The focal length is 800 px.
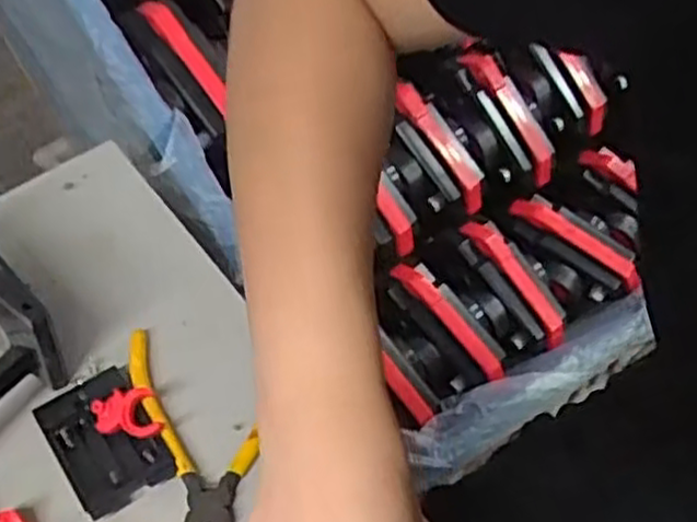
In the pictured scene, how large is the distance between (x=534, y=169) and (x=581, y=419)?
0.291 meters

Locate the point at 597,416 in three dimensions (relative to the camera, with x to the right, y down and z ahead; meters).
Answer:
(0.170, 0.107, 0.544)

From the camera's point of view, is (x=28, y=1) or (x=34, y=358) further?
(x=28, y=1)

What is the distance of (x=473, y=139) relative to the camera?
0.769m

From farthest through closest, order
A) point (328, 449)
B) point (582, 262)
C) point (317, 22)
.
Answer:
1. point (582, 262)
2. point (317, 22)
3. point (328, 449)

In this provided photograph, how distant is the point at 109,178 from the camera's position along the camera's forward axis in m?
0.583

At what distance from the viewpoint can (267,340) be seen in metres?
0.337

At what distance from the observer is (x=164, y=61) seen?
0.654m

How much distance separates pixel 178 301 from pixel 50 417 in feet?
0.358

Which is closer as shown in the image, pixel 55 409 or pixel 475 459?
pixel 55 409

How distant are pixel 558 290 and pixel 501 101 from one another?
184 mm

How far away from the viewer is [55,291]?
515mm

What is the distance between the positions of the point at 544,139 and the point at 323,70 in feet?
1.524

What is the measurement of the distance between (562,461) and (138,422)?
278 millimetres

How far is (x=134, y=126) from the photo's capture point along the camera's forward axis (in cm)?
61.8

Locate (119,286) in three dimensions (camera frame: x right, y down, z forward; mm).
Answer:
(-150, 17, 520)

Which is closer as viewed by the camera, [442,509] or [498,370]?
[442,509]

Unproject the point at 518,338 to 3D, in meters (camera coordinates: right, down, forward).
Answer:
(0.159, 0.074, 0.756)

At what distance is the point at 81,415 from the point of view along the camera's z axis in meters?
0.447

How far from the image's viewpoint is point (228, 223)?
61.4 centimetres

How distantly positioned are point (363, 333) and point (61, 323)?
0.249m

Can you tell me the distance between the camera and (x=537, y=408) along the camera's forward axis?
68.1cm

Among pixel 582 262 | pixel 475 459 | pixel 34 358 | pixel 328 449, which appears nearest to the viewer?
pixel 328 449
